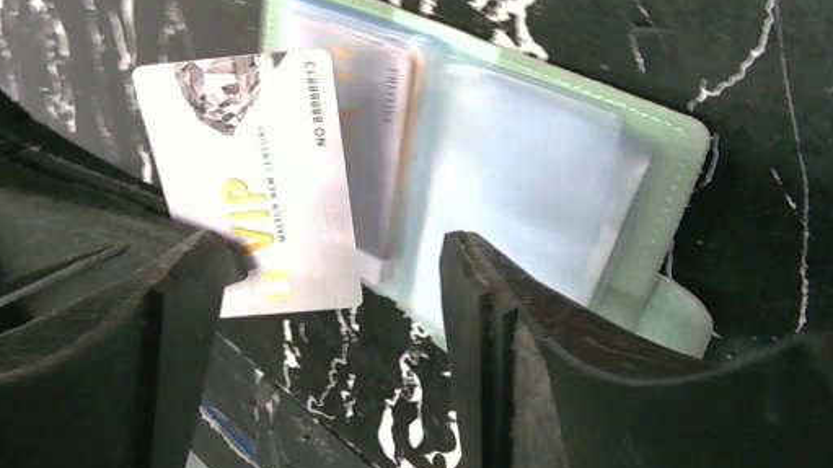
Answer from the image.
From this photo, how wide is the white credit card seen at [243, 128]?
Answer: 2.1 inches or so.
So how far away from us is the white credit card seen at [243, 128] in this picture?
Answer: I'd estimate 7.0 inches.
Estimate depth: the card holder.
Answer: 6.7 inches from the camera.
